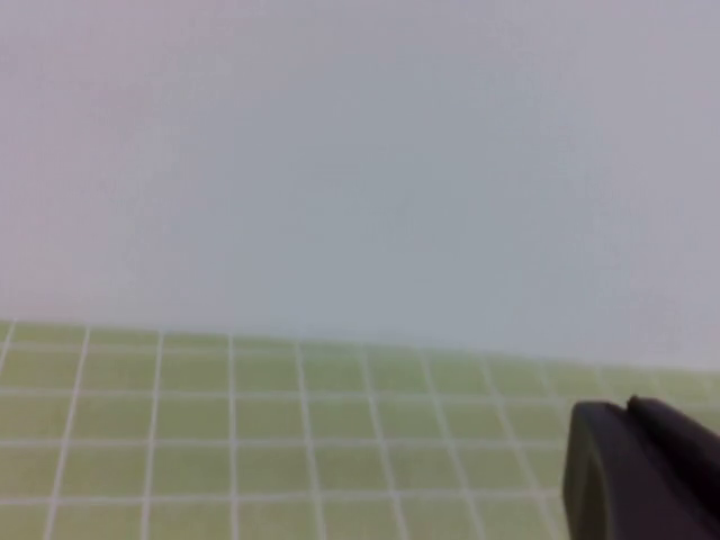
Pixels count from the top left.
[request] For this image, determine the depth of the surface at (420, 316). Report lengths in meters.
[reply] Depth: 0.534 m.
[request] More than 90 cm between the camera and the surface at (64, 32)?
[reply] no
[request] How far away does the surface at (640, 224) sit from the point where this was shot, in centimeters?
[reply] Close to 51.5 cm.
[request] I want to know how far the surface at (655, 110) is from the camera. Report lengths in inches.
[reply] Roughly 18.2 in from the viewpoint.
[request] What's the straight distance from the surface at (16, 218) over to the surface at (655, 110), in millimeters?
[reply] That's roughly 428 mm.
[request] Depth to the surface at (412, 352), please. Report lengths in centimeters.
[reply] 54.6 cm, roughly.
